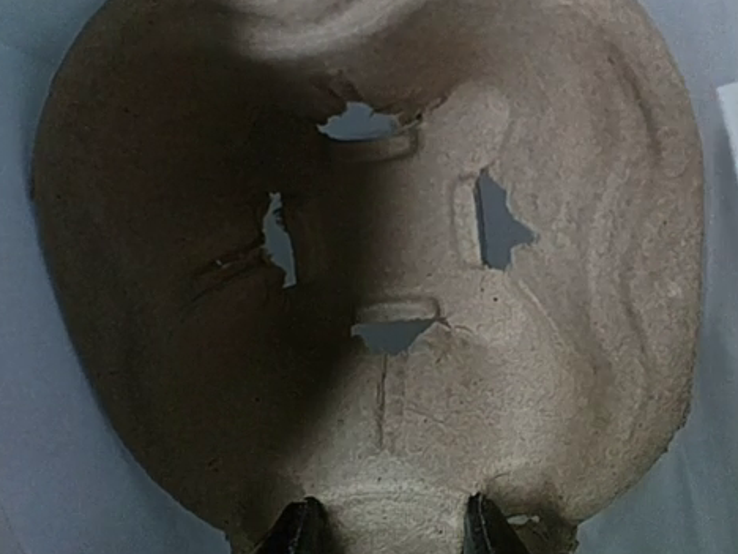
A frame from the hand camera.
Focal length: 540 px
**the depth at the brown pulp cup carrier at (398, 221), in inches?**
Maybe 4.2 in.

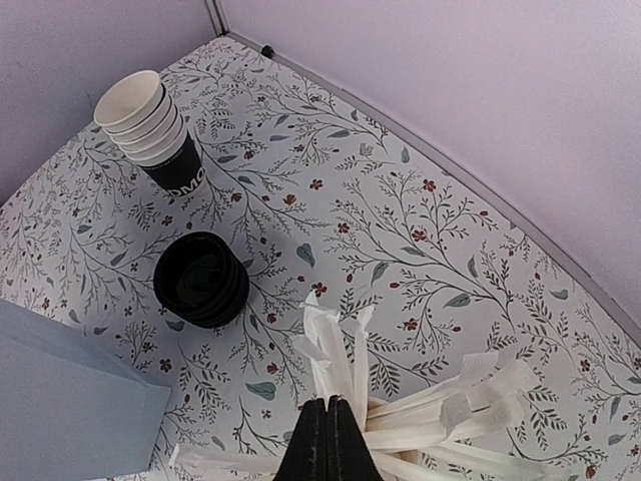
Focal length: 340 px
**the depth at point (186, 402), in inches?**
Maybe 12.9 in.

